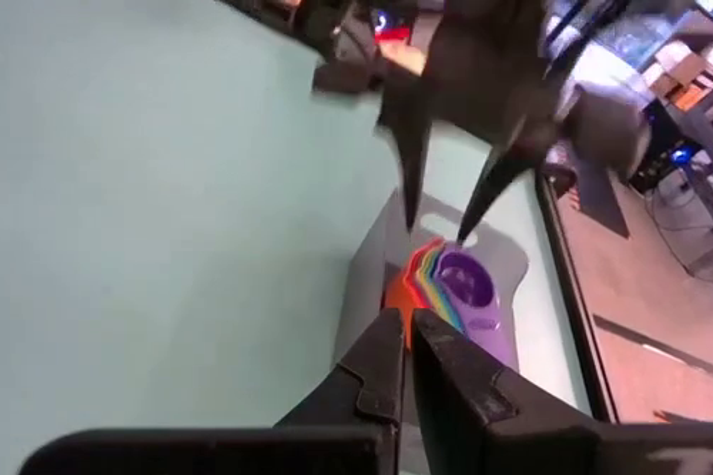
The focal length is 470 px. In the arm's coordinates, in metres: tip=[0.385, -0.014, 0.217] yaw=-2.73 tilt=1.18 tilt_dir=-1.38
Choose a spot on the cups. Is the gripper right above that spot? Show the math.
Cups: pixel (454, 278)
Where the gripper would land: below the picture
Error right in the picture ≈ 0.121 m
Error up in the picture ≈ 0.162 m
Picture right, in the arm's axes = (cos(yaw), sin(yaw)) = (cos(-2.73), sin(-2.73)) = (-0.916, -0.400)
Picture up, in the arm's axes = (-sin(yaw), cos(yaw)) = (0.400, -0.916)
Move = error right × picture right + error up × picture up = 0.121 × (-0.916, -0.400) + 0.162 × (0.400, -0.916) = (-0.046, -0.197) m
Goal = tip + move = (0.385, -0.014) + (-0.046, -0.197) = (0.339, -0.211) m
Length of the move = √((-0.046)² + (-0.197)²) = 0.202 m
Lined up (within 0.02 m)? 0.202 ≥ 0.02, so no
